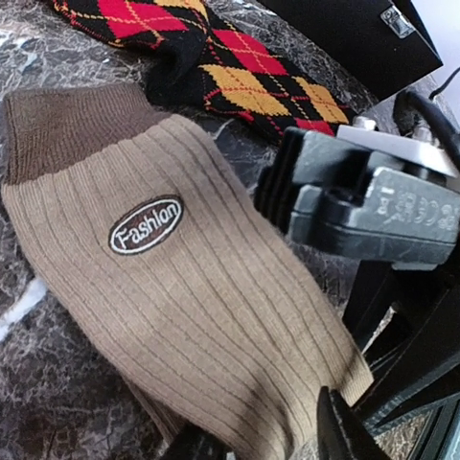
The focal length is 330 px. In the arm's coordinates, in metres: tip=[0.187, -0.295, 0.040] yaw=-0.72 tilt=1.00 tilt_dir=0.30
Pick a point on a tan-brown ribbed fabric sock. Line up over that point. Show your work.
Tan-brown ribbed fabric sock: pixel (140, 227)
Spot straight below the gripper: (258, 403)
Gap right in the picture: about -0.040 m
Gap up in the picture: about 0.056 m
Picture right, in the arm's axes = (cos(yaw), sin(yaw)) = (cos(-0.72), sin(-0.72)) = (0.752, -0.659)
Picture up, in the arm's axes = (-sin(yaw), cos(yaw)) = (0.659, 0.752)
Move = gap right * picture right + gap up * picture up = -0.040 * (0.752, -0.659) + 0.056 * (0.659, 0.752) = (0.007, 0.068) m
Target = tip + move = (0.187, -0.295) + (0.007, 0.068) = (0.194, -0.227) m
Distance to move = sqrt(0.007^2 + 0.068^2) = 0.068 m
Already lined up (within 0.02 m)? 0.068 >= 0.02, so no
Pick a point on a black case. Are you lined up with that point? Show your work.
Black case: pixel (348, 29)
Spot straight below the gripper: (258, 403)
Gap right in the picture: about 0.083 m
Gap up in the picture: about 0.257 m
Picture right, in the arm's axes = (cos(yaw), sin(yaw)) = (cos(-0.72), sin(-0.72)) = (0.752, -0.659)
Picture up, in the arm's axes = (-sin(yaw), cos(yaw)) = (0.659, 0.752)
Move = gap right * picture right + gap up * picture up = 0.083 * (0.752, -0.659) + 0.257 * (0.659, 0.752) = (0.232, 0.139) m
Target = tip + move = (0.187, -0.295) + (0.232, 0.139) = (0.419, -0.156) m
Distance to move = sqrt(0.232^2 + 0.139^2) = 0.270 m
Lined up (within 0.02 m)? 0.270 >= 0.02, so no
